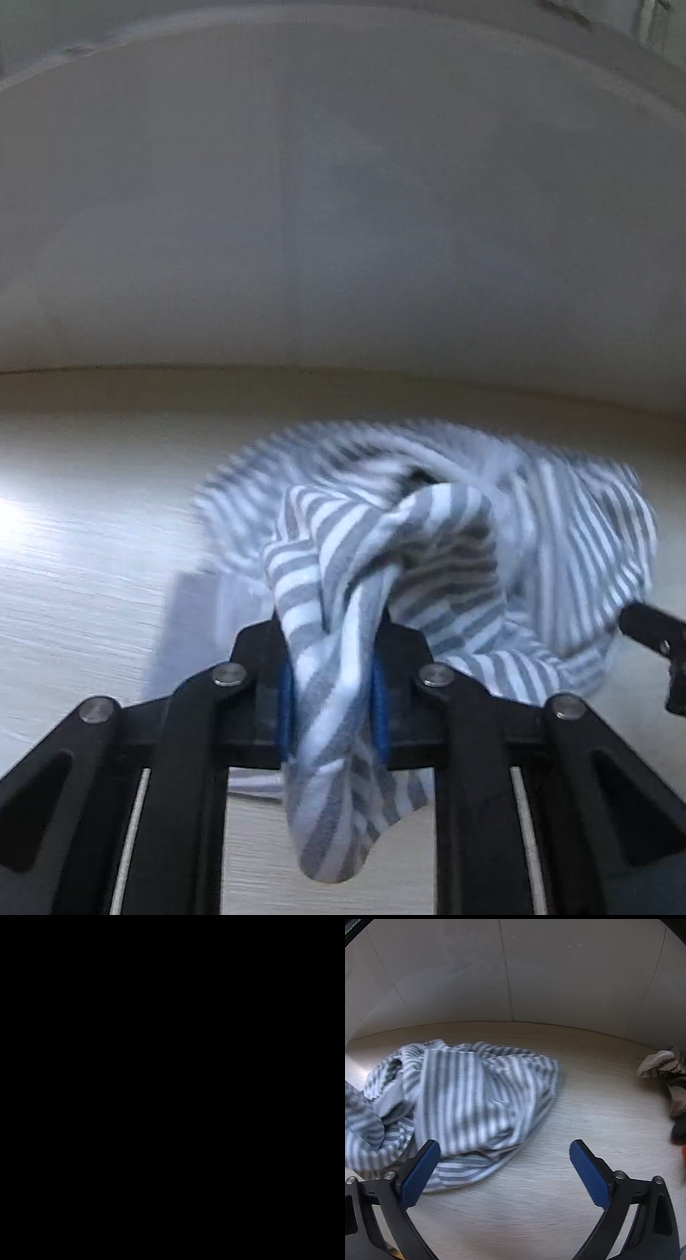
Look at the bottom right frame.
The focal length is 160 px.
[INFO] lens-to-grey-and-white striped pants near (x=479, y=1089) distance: 13.9 centimeters
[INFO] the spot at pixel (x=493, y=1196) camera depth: 13.5 centimeters
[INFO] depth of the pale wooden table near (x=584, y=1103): 17.7 centimeters
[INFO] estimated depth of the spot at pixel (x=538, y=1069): 16.1 centimeters
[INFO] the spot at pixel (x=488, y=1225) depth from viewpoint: 11.9 centimeters
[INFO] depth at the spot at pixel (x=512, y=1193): 13.6 centimeters
